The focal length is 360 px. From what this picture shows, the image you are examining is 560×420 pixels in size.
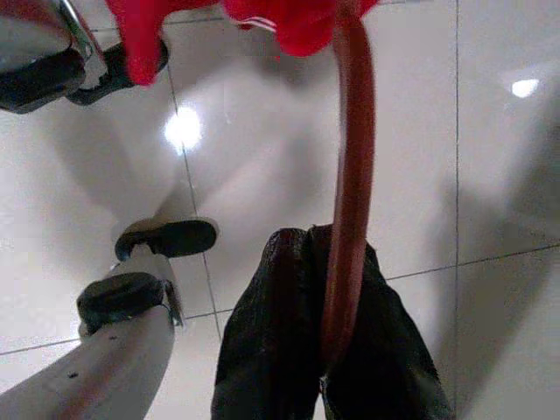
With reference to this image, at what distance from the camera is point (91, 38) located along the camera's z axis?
0.36m

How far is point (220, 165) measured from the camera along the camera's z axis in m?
0.64

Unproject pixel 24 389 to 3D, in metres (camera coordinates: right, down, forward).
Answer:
(-0.162, 0.116, 0.223)

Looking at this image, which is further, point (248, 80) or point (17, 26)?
point (248, 80)

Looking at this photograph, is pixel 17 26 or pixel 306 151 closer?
pixel 17 26

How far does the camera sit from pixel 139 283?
0.34 metres

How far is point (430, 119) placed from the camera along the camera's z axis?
695 mm

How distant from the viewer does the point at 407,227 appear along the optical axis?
0.74 m

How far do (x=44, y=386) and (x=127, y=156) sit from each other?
1.476 ft

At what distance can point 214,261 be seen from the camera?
2.197 ft

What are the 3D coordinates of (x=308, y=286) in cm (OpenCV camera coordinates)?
(0.6, 1.6, 6.9)

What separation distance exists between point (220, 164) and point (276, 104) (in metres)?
0.15

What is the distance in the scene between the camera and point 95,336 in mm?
294

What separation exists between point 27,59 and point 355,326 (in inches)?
13.83

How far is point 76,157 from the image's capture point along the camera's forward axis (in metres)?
0.60

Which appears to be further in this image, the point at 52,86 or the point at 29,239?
the point at 29,239

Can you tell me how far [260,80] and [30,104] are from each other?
1.229 feet

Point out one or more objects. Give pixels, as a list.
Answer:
- thin red hanger [354,131]
